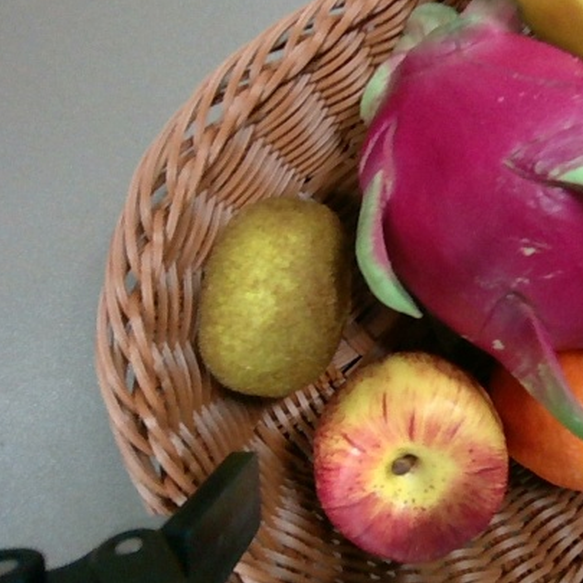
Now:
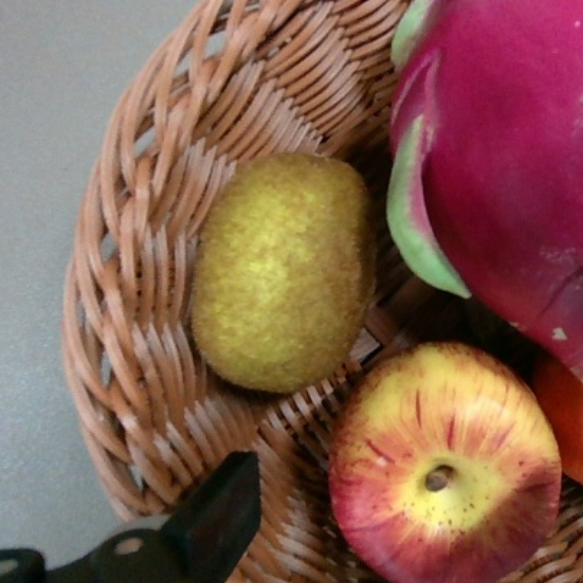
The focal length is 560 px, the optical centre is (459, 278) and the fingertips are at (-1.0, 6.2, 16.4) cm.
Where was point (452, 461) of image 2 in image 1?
[415, 450]
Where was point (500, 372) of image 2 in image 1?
[455, 376]
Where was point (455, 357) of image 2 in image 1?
[417, 365]
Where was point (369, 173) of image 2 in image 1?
[343, 210]
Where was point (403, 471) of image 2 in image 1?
[373, 459]
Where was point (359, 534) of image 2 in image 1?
[338, 512]
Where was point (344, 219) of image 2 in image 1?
[321, 254]
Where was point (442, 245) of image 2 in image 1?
[399, 276]
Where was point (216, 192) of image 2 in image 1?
[217, 232]
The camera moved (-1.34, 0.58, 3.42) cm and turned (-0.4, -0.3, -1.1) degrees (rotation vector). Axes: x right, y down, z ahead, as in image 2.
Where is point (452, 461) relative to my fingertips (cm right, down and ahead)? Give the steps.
In image 1: (415, 450)
Lens distortion: small
Corrected for the turn = (415, 450) rotated by (0.4, 0.3, 1.1) degrees = (415, 445)
Disparity in x = 415 - 452 = -37 px
Pixels from centre = 415 - 459 = -44 px
Depth = (focal length * move right - pixels from centre * move ahead) / disparity = (560 * (-1.34) - (-44) * 3.42) / (-37) = (-750.4 - (-150.48)) / (-37) = -599.92 / (-37) = 16.2 cm
Right of the camera = (x - centre x) * depth / focal length = (452 - 459) * 16.2 / 560 = -0.2 cm
Down from the camera = (y - centre y) * depth / focal length = (461 - 278) * 16.2 / 560 = 5.3 cm
Offset = (right, down, depth) - fingertips = (-0.2, 5.3, 16.2) - (-1.0, 6.2, 16.4) = (0.8, -0.9, -0.2) cm
If I closed now, would that point be between the fingertips? yes
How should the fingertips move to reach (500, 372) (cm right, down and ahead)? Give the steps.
In image 1: (455, 376)
Lens distortion: small
Corrected for the turn = (455, 376) rotated by (0.4, 0.3, 1.1) degrees = (456, 372)
Disparity in x = 456 - 500 = -44 px
Pixels from centre = 456 - 459 = -3 px
Depth = (focal length * move right - pixels from centre * move ahead) / disparity = (560 * (-1.34) - (-3) * 3.42) / (-44) = (-750.4 - (-10.26)) / (-44) = -740.14 / (-44) = 16.8 cm
Right of the camera = (x - centre x) * depth / focal length = (500 - 459) * 16.8 / 560 = 1.2 cm
Down from the camera = (y - centre y) * depth / focal length = (372 - 278) * 16.8 / 560 = 2.8 cm
Offset = (right, down, depth) - fingertips = (1.2, 2.8, 16.8) - (-1.0, 6.2, 16.4) = (2.2, -3.4, 0.4) cm
If I closed now, would that point be between the fingertips? no
